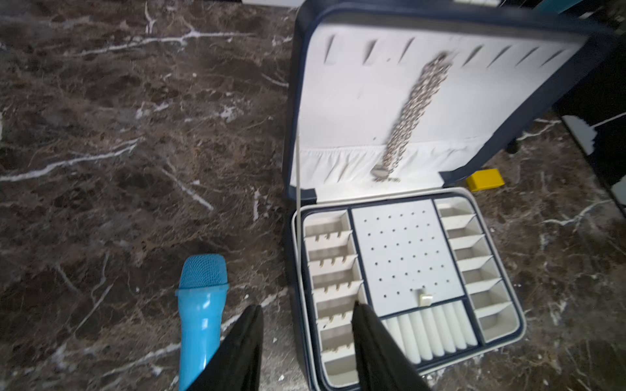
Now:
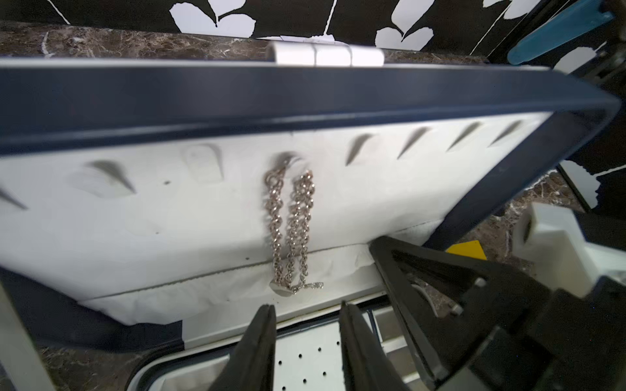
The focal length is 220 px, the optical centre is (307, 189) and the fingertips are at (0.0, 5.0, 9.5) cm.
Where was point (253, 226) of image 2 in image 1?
[395, 109]
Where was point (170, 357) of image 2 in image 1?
[313, 206]
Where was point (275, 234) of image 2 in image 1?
[401, 119]
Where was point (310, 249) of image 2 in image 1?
[410, 139]
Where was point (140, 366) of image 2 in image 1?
[299, 207]
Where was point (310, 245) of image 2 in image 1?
[412, 136]
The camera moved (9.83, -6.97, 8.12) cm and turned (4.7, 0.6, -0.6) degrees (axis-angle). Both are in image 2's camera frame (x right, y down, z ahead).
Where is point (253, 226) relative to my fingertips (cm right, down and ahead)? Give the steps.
Match in image 1: (395, 109)
Lens distortion: small
With the camera's turn undone = (395, 109) rotated by (-4.7, -0.6, 0.6) degrees = (391, 130)
Parallax in x = 391 - 253 = 138 px
Pixels from centre = 391 - 307 = 84 px
Depth = (focal length * move right - pixels from centre * move ahead) / parallax = (220 * 9.83 - 84 * 8.12) / 138 = (2162.6 - 682.08) / 138 = 1480.52 / 138 = 10.7 cm
Right of the camera = (x - centre x) * depth / focal length = (253 - 307) * 10.7 / 220 = -2.6 cm
Down from the camera = (y - centre y) * depth / focal length = (226 - 189) * 10.7 / 220 = 1.8 cm
Offset = (right, down, depth) - fingertips = (-2.6, 1.8, 10.7) - (0.0, 5.0, 9.5) = (-2.6, -3.2, 1.2) cm
Would closing now pinch that exact spot? no
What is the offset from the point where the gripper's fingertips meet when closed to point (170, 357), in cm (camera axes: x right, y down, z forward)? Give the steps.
Match in image 1: (313, 206)
Lens distortion: small
With the camera's turn undone = (313, 206) rotated by (-4.7, -0.6, 0.6) degrees = (310, 224)
Parallax in x = 310 - 170 = 140 px
Pixels from centre = 310 - 307 = 3 px
Depth = (focal length * move right - pixels from centre * move ahead) / parallax = (220 * 9.83 - 3 * 8.12) / 140 = (2162.6 - 24.36) / 140 = 2138.24 / 140 = 15.3 cm
Right of the camera: about -9.6 cm
Down from the camera: about 11.0 cm
Offset = (right, down, depth) - fingertips = (-9.6, 11.0, 15.3) - (0.0, 5.0, 9.5) = (-9.6, 6.0, 5.8) cm
Would closing now pinch that exact spot? no
